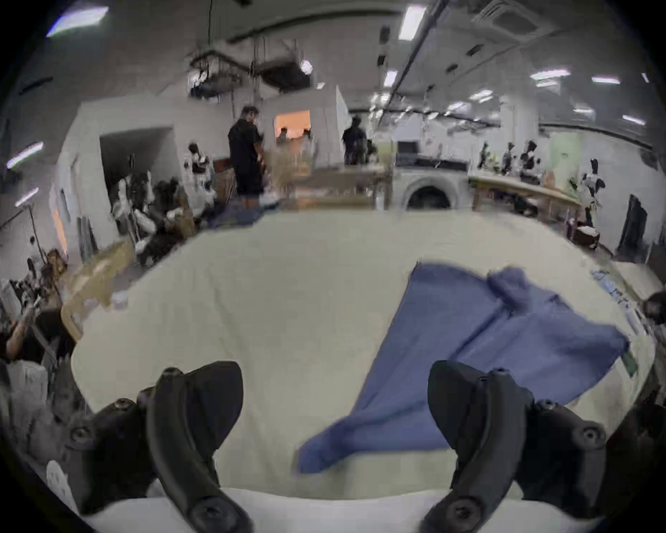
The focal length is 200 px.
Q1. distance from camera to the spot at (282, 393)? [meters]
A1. 0.252 meters

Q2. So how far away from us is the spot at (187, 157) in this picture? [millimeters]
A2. 3497 millimeters

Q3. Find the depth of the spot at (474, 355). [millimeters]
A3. 255 millimeters

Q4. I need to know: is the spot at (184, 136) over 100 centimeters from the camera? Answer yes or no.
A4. yes

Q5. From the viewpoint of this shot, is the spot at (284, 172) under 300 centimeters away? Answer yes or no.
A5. yes

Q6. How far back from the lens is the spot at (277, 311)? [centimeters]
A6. 41.1 centimeters

